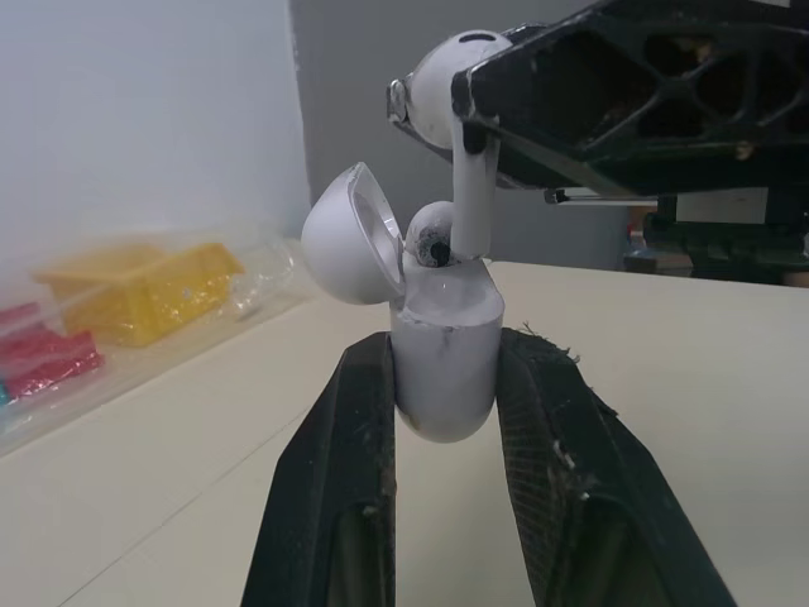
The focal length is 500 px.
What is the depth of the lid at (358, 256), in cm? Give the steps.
True size ≈ 2.1 cm
Endpoints: (325, 190), (381, 303)
Apparent size = √((381 - 325)² + (303 - 190)²) = 126 px
Distance from the camera = focal length × true size / apparent size = 500 × 2.1 / 126 = 8.3 cm
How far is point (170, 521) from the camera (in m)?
0.264
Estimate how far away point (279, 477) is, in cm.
6.3
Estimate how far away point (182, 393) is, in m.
0.394
